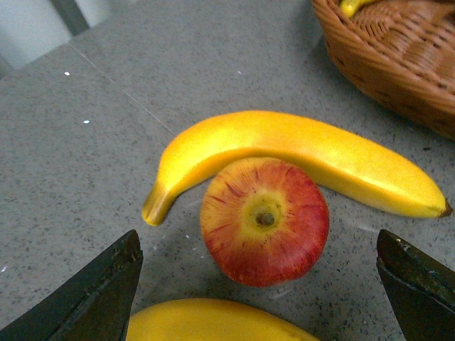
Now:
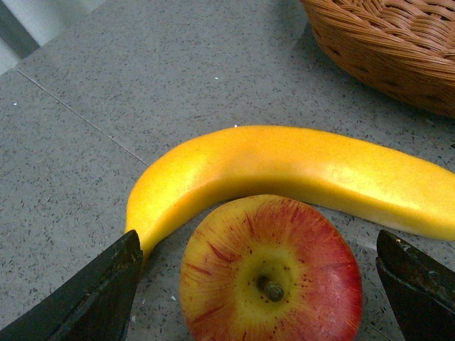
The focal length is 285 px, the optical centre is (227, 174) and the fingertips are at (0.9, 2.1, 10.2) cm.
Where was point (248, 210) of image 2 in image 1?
[256, 164]
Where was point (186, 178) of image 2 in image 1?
[210, 144]
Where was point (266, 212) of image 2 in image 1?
[269, 167]
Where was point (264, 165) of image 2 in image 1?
[271, 141]
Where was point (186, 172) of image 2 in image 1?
[210, 140]
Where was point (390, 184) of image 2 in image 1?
[364, 165]
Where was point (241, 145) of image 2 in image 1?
[255, 124]
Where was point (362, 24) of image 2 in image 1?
[361, 43]
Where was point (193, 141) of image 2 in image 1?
[217, 118]
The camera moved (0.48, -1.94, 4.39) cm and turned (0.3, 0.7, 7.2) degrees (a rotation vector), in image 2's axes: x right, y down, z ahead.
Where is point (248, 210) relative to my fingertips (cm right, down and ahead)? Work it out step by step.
Same point in image 1: (256, 164)
Lens distortion: small
Without the rotation = (256, 164) rotated by (-0.3, -0.7, -7.2) degrees = (251, 162)
Shift in y = 162 - 210 = -48 px
Pixels from centre = 162 - 174 = -12 px
Depth = (focal length × move down - pixels from centre × move ahead) / shift = (285 × (-1.94) - (-12) × 4.39) / (-48) = (-552.9 - (-52.68)) / (-48) = -500.22 / (-48) = 10.4 cm
Right of the camera = (x - centre x) × depth / focal length = (248 - 227) × 10.4 / 285 = 0.8 cm
Down from the camera = (y - centre y) × depth / focal length = (210 - 174) × 10.4 / 285 = 1.3 cm
From the fingertips = (right, down, depth) - fingertips = (0.8, 1.3, 10.4) - (0.9, 2.1, 10.2) = (-0.1, -0.8, 0.2) cm
If I closed now, would that point be between the fingertips? maybe
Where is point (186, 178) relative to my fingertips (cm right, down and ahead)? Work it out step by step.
Same point in image 1: (210, 144)
Lens distortion: small
Without the rotation = (210, 144) rotated by (-0.3, -0.7, -7.2) degrees = (203, 148)
Shift in y = 148 - 178 = -30 px
Pixels from centre = 148 - 174 = -26 px
Depth = (focal length × move down - pixels from centre × move ahead) / shift = (285 × (-1.94) - (-26) × 4.39) / (-30) = (-552.9 - (-114.14)) / (-30) = -438.76 / (-30) = 14.6 cm
Right of the camera = (x - centre x) × depth / focal length = (186 - 227) × 14.6 / 285 = -2.1 cm
Down from the camera = (y - centre y) × depth / focal length = (178 - 174) × 14.6 / 285 = 0.2 cm
From the fingertips = (right, down, depth) - fingertips = (-2.1, 0.2, 14.6) - (0.9, 2.1, 10.2) = (-3.0, -1.9, 4.4) cm
If I closed now, would that point be between the fingertips? no
